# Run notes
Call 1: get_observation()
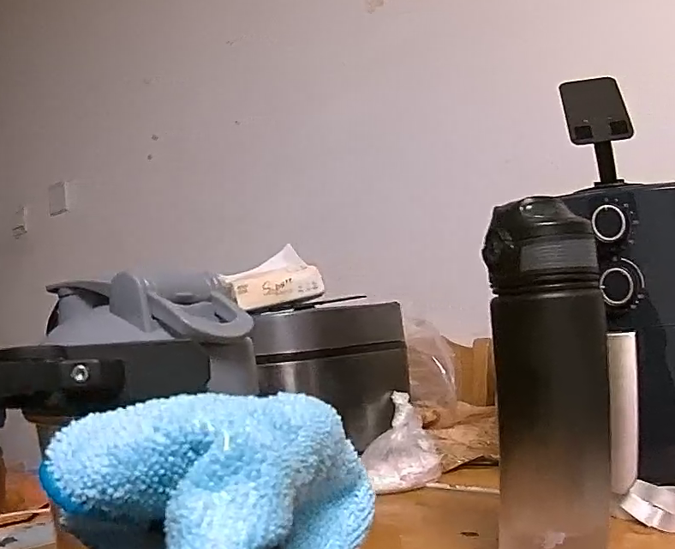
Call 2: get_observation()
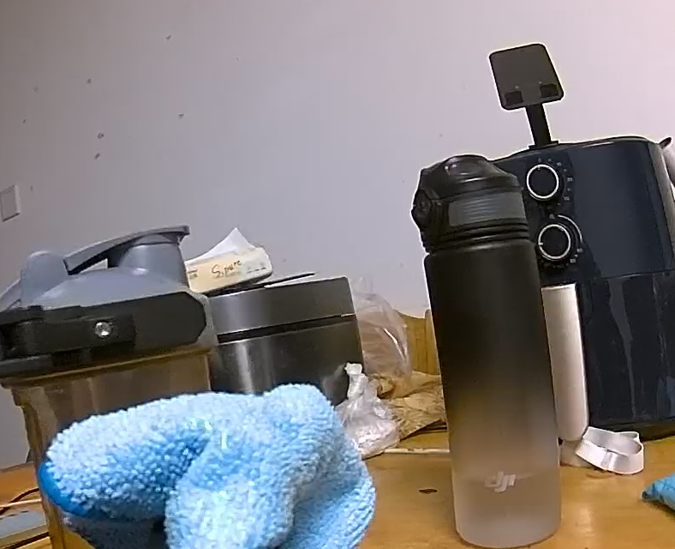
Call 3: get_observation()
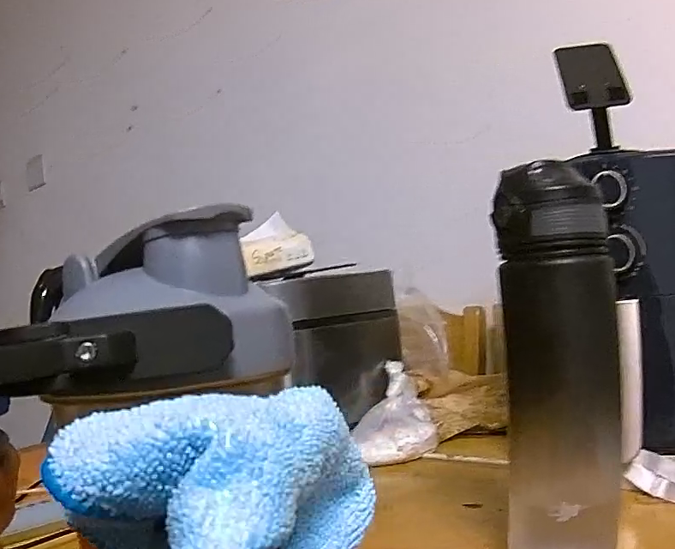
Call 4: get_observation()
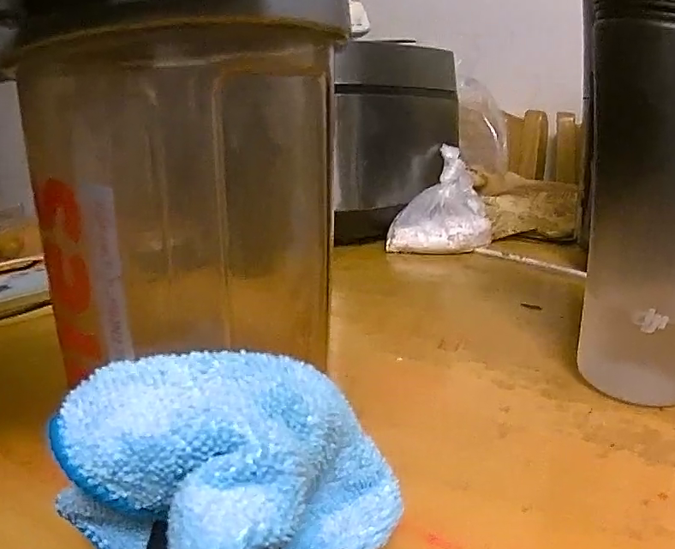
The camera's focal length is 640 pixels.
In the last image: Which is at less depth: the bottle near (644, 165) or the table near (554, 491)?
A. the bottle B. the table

B

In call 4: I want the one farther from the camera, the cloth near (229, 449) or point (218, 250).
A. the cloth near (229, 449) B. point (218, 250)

B

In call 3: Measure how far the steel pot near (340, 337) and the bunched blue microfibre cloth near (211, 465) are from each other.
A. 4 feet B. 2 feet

B

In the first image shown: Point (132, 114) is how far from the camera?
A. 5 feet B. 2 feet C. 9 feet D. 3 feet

A

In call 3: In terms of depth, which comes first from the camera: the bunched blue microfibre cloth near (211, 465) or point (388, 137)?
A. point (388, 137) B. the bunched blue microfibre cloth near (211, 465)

B

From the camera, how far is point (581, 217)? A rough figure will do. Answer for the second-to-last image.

1 foot

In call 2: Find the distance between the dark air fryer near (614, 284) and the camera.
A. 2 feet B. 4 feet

A

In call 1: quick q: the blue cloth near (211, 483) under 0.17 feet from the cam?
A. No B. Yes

A

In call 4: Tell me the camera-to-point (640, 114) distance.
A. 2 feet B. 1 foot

B

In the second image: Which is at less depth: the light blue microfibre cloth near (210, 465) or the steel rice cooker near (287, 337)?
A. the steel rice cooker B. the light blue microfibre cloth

B

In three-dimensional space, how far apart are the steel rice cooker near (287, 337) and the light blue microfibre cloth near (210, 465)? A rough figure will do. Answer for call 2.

2 feet

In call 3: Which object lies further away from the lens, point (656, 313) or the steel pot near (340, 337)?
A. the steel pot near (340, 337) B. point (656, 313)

A

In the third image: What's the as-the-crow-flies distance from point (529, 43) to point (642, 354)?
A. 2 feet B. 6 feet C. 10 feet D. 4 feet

A

